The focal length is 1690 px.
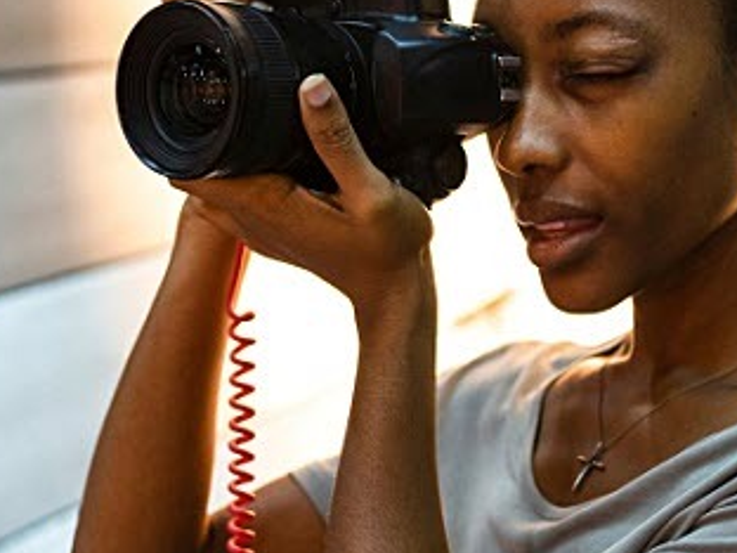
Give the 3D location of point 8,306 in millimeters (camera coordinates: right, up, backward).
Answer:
(-295, -25, -1422)

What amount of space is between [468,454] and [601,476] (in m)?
0.11

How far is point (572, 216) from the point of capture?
910mm

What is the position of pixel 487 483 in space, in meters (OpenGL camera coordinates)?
(0.07, -0.13, -1.05)

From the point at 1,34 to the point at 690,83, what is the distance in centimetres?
71

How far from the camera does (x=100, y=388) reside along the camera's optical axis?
57.1 inches

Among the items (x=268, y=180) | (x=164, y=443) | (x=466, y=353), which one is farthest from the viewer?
(x=466, y=353)

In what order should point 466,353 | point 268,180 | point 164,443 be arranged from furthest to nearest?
1. point 466,353
2. point 164,443
3. point 268,180

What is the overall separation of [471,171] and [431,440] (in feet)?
1.66

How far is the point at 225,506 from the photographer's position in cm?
121

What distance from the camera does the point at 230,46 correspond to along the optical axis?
0.84m

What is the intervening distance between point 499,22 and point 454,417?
307mm

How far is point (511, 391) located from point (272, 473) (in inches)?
11.9

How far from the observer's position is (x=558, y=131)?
900 mm

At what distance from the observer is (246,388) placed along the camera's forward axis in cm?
103

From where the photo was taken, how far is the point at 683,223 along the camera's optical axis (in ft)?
3.01

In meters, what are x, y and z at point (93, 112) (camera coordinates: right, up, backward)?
(-0.22, 0.13, -1.42)

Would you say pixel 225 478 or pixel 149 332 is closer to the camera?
pixel 149 332

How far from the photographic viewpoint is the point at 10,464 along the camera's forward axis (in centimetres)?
139

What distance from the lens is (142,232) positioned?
1427 millimetres

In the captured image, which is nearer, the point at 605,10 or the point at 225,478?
the point at 605,10

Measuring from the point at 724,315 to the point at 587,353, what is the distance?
0.14 metres

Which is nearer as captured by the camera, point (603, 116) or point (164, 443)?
point (603, 116)
